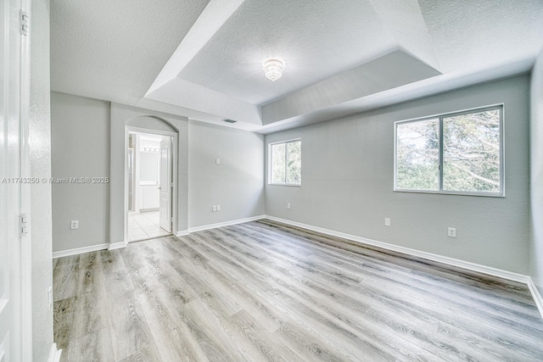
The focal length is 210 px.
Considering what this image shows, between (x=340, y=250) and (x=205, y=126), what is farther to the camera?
(x=205, y=126)

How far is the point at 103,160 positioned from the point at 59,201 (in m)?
0.78

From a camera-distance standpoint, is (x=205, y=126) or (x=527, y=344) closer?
(x=527, y=344)

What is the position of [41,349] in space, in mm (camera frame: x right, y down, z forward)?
(-1258, 926, 1129)

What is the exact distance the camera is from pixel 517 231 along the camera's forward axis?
238 cm

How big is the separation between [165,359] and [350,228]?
335 centimetres

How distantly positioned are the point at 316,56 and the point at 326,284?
2725mm

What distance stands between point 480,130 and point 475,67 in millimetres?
880

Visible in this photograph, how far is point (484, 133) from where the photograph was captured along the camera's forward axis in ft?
8.64

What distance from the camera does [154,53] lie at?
2.04 metres

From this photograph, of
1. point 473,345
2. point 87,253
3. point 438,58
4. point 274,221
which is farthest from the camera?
point 274,221

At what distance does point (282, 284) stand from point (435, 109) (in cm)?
316

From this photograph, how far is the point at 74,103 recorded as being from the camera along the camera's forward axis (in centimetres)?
305

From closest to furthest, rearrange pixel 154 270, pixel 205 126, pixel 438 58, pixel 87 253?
1. pixel 438 58
2. pixel 154 270
3. pixel 87 253
4. pixel 205 126

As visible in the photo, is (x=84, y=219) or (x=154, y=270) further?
(x=84, y=219)

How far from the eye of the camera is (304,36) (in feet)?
7.18

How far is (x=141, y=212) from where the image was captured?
21.3ft

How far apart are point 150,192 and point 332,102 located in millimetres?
6277

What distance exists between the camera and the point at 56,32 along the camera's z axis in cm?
171

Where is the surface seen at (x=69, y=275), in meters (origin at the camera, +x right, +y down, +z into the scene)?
(-2.38, 1.11, 2.44)

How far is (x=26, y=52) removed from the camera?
3.08ft

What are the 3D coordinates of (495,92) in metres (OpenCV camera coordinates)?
(2.72, -1.07, 2.50)

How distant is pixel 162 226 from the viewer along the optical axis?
15.0ft
